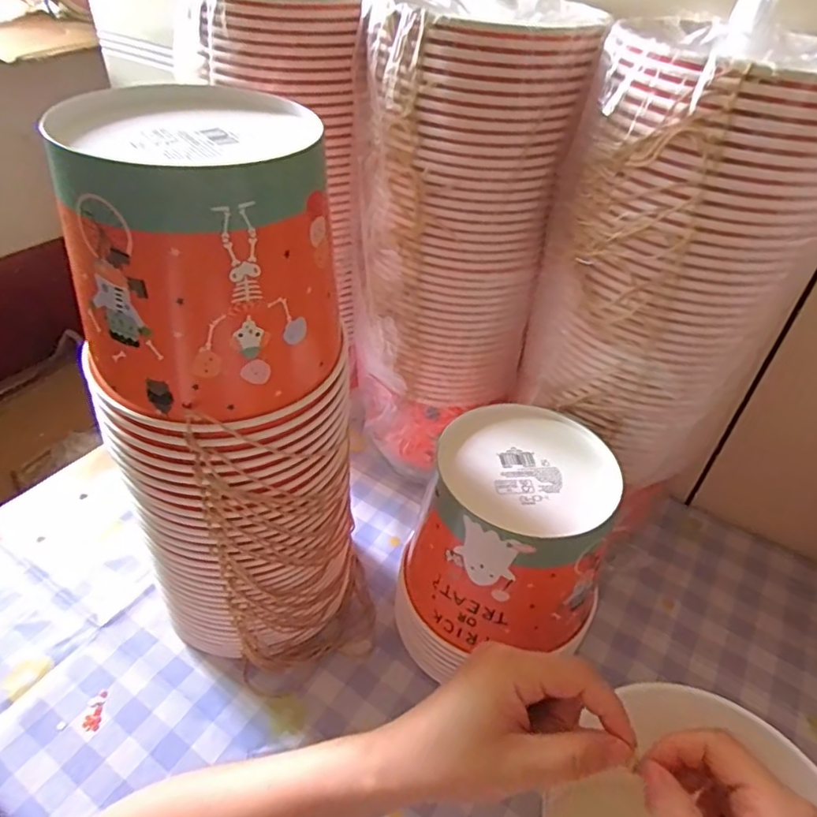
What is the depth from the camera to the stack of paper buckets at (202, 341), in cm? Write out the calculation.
Edge pixels: (176, 87), (235, 657)
True size across the view ≈ 39.2 cm
Size in the image = sqrt((235 - 176)^2 + (657 - 87)^2) = 573 px
Focal length ≈ 580 px
Depth = focal length * true size / size in the image = 580 * 39.2 / 573 = 39.7 cm
